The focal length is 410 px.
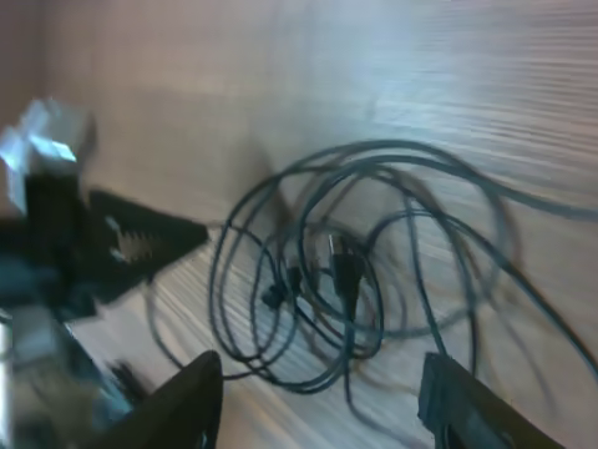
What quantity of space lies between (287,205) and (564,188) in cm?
17.9

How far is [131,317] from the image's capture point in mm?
513

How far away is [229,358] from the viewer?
36.3 centimetres

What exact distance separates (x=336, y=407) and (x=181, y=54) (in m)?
0.338

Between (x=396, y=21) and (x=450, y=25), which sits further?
(x=396, y=21)

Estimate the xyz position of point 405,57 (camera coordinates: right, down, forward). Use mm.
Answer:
(60, -93, 220)

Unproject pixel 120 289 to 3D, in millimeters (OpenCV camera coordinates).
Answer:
(-109, 40, 255)

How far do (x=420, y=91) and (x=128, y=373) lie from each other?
490 mm

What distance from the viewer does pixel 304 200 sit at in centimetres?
28.4

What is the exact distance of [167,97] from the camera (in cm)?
41.3

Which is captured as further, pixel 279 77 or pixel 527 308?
pixel 279 77

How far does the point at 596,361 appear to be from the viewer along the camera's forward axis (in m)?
0.164

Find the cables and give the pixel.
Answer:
[344,275]

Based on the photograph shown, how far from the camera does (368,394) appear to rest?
0.254 metres

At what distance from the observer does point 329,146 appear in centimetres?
26.4

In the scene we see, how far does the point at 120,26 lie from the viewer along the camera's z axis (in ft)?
1.590

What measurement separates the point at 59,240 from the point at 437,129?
21.6 cm

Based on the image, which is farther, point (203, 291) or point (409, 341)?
point (203, 291)
